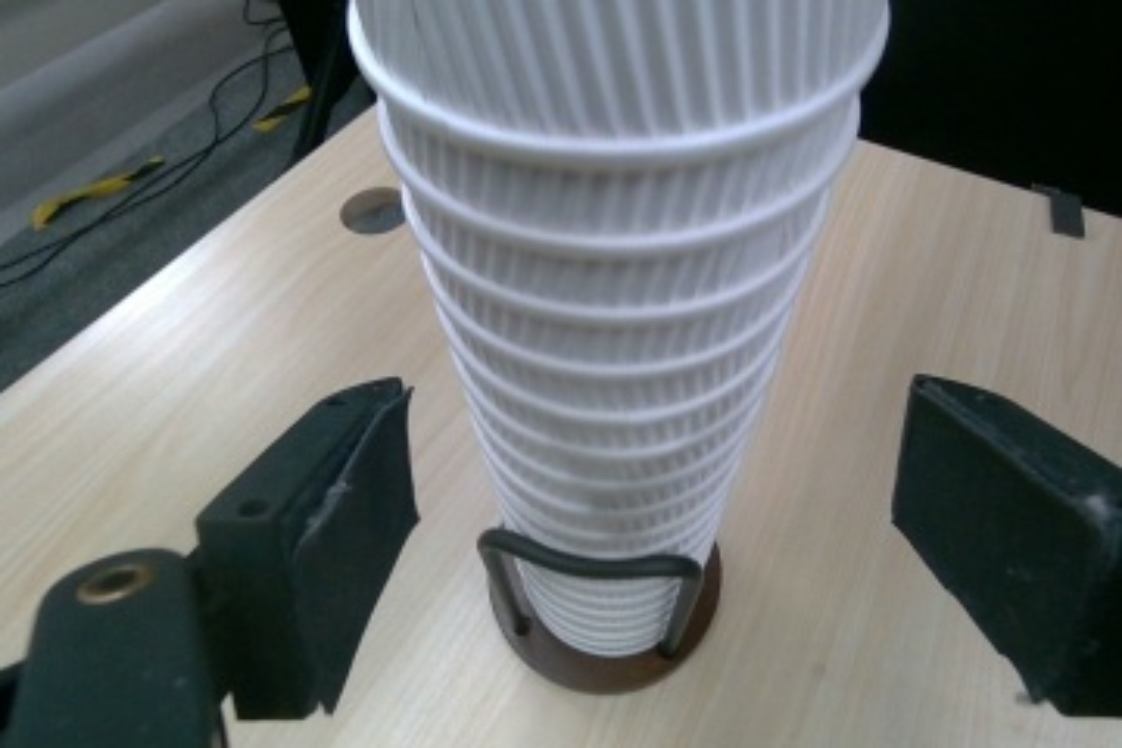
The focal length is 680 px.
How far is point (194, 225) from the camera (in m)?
1.40
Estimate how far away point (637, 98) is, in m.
0.08
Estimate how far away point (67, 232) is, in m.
1.37
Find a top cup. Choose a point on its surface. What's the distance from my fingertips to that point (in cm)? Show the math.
Where the fingertips would meet: pixel (647, 419), depth ≈ 11.4 cm
Top cup: pixel (606, 70), depth ≈ 7.9 cm
Ahead = object depth - fingertip depth = 7.9 - 11.4 = -3.5 cm
Right of the fingertips ≈ -0.8 cm
Down from the fingertips ≈ -4.3 cm
Distance = √(ahead² + right² + down²) = √((-3.5)² + (-0.8)² + (-4.3)²) = 5.6 cm
